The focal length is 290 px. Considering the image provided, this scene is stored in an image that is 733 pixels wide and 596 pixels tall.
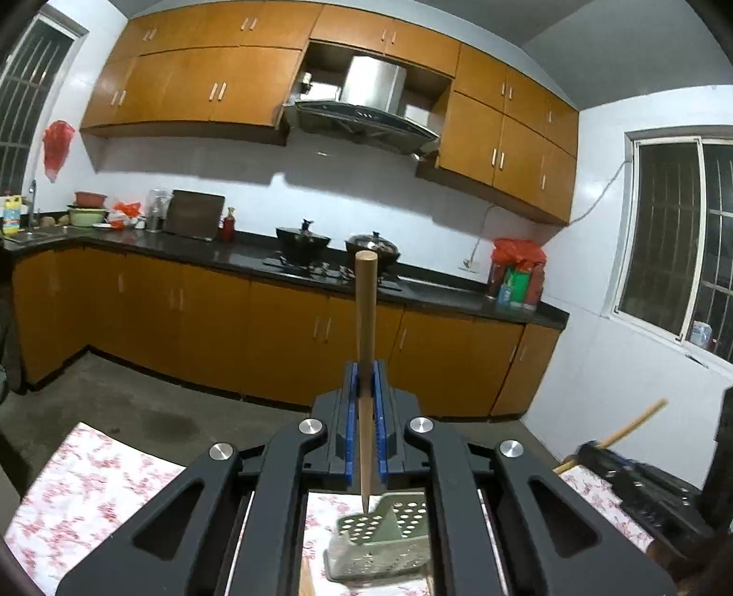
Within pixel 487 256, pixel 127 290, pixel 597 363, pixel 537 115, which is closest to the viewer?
pixel 127 290

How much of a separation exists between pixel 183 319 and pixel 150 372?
0.515 meters

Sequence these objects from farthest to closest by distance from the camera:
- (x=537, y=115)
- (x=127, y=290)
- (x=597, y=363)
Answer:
(x=537, y=115), (x=597, y=363), (x=127, y=290)

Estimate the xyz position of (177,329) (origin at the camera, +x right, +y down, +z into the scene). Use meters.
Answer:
(-0.987, 0.167, 1.284)

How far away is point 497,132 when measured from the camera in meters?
1.474

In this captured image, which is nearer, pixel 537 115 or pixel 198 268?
pixel 198 268

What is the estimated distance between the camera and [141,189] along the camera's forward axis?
1540 mm

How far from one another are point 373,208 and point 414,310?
2.592ft

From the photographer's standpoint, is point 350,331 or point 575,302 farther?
point 575,302

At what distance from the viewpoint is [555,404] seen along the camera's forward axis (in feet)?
5.141

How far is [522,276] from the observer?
188.4 centimetres

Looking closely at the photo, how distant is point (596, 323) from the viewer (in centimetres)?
138.2

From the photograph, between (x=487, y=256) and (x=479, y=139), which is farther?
(x=487, y=256)

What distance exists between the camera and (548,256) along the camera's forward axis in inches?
75.55

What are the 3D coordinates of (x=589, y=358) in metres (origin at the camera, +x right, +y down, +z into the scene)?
(1.381, 0.379, 1.380)

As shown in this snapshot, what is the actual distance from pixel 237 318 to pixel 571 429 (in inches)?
81.15

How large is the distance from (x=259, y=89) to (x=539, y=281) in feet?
7.332

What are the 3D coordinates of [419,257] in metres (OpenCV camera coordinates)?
(0.369, -0.281, 1.985)

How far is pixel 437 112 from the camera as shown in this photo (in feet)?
5.135

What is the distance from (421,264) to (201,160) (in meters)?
1.718

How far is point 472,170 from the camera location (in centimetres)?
152.0

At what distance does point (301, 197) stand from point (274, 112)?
0.612 metres

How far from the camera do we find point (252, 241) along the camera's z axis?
69.83 inches
